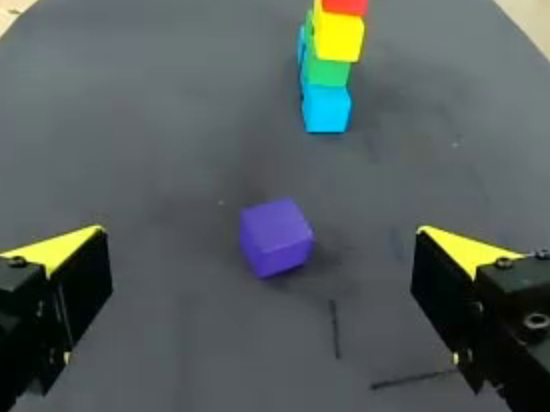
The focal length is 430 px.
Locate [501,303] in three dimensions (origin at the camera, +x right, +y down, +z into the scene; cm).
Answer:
(3.9, 2.0, 6.6)

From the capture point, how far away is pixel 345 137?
32.4 centimetres

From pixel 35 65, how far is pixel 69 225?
0.669 ft

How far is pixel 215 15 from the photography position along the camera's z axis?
437 millimetres

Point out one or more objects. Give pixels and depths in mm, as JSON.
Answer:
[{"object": "purple cube", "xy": [279, 239], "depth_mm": 223}]

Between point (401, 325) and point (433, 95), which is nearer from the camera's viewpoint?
point (401, 325)

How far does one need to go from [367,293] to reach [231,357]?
0.276ft

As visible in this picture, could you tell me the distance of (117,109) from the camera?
0.319 metres

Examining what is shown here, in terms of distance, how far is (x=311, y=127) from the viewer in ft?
1.049

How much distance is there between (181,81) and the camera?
0.351 meters

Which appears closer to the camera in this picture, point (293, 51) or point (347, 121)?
point (347, 121)

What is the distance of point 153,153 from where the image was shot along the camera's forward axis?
294mm

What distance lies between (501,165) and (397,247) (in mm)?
134

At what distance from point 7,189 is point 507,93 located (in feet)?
1.520

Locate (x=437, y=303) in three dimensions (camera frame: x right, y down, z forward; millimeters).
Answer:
(37, 24, 92)

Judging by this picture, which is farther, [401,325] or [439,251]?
[401,325]

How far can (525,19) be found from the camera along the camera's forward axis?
2.475 metres

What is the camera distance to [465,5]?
540mm
